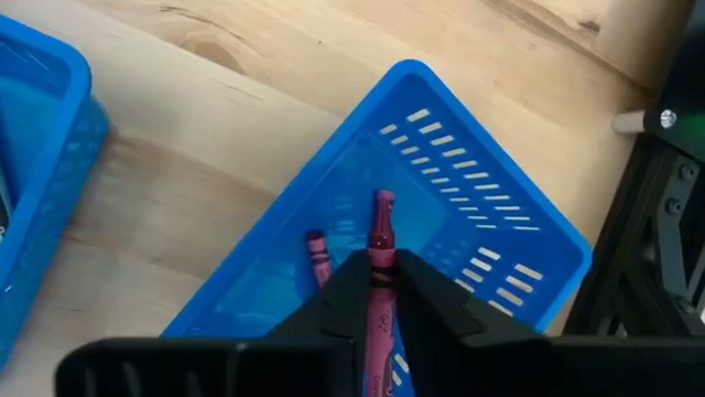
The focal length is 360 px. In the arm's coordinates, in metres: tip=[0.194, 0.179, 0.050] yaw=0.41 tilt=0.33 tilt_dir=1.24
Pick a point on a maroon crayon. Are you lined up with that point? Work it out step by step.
Maroon crayon: at (379, 248)
Going straight down, the gripper lands at: (342, 223)
Error right in the image: about -0.004 m
Error up in the image: about 0.006 m (measured in the arm's xy plane; from this camera angle, the point appears below the landing spot)
Image right, in the arm's axes = (cos(yaw), sin(yaw)) = (cos(0.41), sin(0.41)) = (0.917, 0.399)
Image up, in the arm's axes = (-sin(yaw), cos(yaw)) = (-0.399, 0.917)
Move = error right * image right + error up * image up = -0.004 * (0.917, 0.399) + 0.006 * (-0.399, 0.917) = (-0.006, 0.004) m
Target = tip + move = (0.194, 0.179) + (-0.006, 0.004) = (0.188, 0.183) m
Length of the move = sqrt((-0.006)^2 + 0.004^2) = 0.007 m
Lined up (within 0.02 m)? 0.007 < 0.02, so yes
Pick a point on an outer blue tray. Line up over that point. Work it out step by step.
Outer blue tray: at (463, 210)
Going straight down, the gripper lands at: (342, 223)
Error right in the image: about 0.061 m
Error up in the image: about 0.005 m
Image right, in the arm's axes = (cos(yaw), sin(yaw)) = (cos(0.41), sin(0.41)) = (0.917, 0.399)
Image up, in the arm's axes = (-sin(yaw), cos(yaw)) = (-0.399, 0.917)
Move = error right * image right + error up * image up = 0.061 * (0.917, 0.399) + 0.005 * (-0.399, 0.917) = (0.054, 0.029) m
Target = tip + move = (0.194, 0.179) + (0.054, 0.029) = (0.248, 0.208) m
Length of the move = sqrt(0.054^2 + 0.029^2) = 0.061 m
Already lined up (within 0.02 m)? 0.061 >= 0.02, so no
